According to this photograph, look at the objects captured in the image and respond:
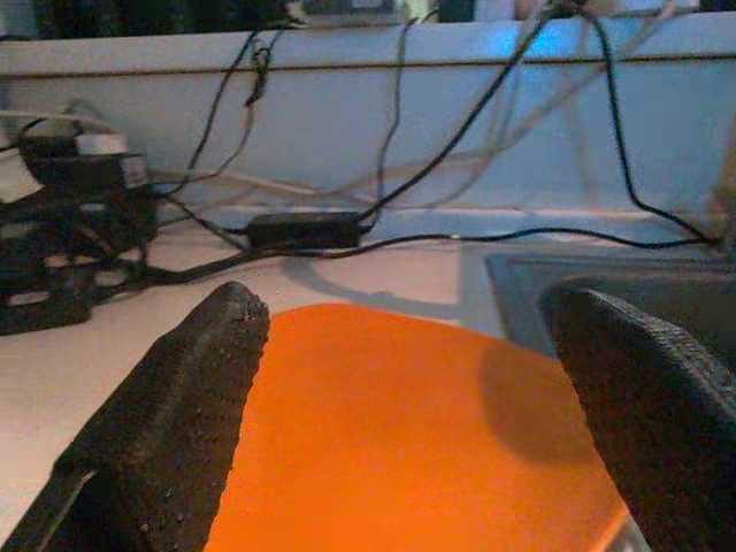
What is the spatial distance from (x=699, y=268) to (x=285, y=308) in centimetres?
41.9

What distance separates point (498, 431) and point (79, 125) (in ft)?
2.054

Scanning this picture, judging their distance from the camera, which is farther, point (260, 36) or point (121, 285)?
point (260, 36)

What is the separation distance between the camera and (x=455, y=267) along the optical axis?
0.482 m

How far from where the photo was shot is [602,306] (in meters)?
0.087

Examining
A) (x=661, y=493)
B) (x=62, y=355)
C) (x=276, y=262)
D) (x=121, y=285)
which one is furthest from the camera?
(x=276, y=262)

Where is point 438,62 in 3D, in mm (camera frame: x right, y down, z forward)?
(71, -235, 489)

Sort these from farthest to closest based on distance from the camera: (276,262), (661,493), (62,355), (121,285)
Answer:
1. (276,262)
2. (121,285)
3. (62,355)
4. (661,493)

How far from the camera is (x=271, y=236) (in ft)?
1.752

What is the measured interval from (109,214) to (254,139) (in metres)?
0.185

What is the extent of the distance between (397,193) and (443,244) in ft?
0.280

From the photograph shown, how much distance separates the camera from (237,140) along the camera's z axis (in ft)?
1.845

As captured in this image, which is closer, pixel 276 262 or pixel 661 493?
pixel 661 493

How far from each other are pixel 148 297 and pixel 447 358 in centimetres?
28.4

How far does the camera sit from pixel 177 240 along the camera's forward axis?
1.855ft

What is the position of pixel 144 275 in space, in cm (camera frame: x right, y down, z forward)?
(-21.9, -0.7, 44.1)

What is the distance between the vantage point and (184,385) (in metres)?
0.065

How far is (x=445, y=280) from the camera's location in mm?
452

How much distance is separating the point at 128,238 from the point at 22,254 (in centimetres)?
18.2

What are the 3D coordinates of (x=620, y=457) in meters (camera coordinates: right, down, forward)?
(0.041, 0.029, 0.076)

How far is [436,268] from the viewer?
0.480 m

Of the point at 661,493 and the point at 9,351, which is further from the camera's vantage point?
the point at 9,351

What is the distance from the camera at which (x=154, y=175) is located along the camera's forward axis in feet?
1.937
